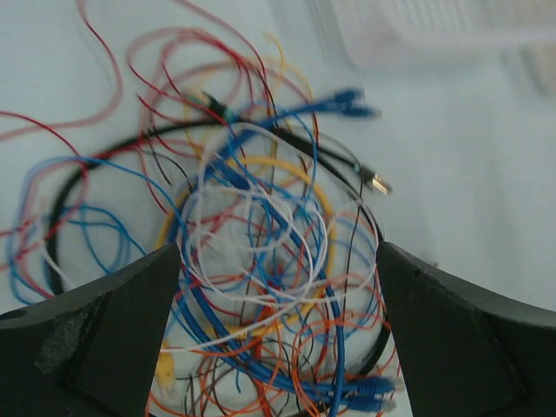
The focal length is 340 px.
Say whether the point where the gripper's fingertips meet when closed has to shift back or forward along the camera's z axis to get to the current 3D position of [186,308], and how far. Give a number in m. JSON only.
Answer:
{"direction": "forward", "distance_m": 0.100}

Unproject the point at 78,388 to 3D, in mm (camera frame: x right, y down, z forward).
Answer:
(-45, 40, 75)

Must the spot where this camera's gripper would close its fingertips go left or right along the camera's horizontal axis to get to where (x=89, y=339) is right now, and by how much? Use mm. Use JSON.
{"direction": "left", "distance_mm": 44}

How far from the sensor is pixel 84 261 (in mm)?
246

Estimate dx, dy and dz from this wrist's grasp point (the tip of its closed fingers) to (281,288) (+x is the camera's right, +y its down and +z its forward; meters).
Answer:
(0.002, 0.047, 0.134)

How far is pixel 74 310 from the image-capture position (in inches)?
3.03

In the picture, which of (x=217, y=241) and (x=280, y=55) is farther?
(x=280, y=55)

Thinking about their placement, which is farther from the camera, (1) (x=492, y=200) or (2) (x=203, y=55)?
(1) (x=492, y=200)

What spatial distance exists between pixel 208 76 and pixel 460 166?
0.927 feet

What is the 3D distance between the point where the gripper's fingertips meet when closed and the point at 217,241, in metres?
0.136

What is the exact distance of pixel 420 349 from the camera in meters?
0.104

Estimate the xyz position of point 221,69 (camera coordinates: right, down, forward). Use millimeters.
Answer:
(-54, -126, 302)

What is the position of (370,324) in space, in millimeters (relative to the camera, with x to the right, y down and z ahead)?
(82, 104, 311)

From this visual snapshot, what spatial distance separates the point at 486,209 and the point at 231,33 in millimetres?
329

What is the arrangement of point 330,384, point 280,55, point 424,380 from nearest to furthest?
point 424,380 < point 330,384 < point 280,55

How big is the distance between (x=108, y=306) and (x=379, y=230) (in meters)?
0.279

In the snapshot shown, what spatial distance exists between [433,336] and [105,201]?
0.243 m

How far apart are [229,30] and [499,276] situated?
0.380 meters

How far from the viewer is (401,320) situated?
4.73 inches

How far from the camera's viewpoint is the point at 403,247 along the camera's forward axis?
1.107 ft

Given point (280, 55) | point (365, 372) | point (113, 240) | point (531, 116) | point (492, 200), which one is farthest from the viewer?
point (531, 116)

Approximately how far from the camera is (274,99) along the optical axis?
12.37 inches

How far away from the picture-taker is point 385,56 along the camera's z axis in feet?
0.979

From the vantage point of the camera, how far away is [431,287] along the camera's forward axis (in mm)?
96

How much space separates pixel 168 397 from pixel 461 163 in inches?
14.44

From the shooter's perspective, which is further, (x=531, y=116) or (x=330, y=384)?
(x=531, y=116)

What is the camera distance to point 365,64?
333 mm
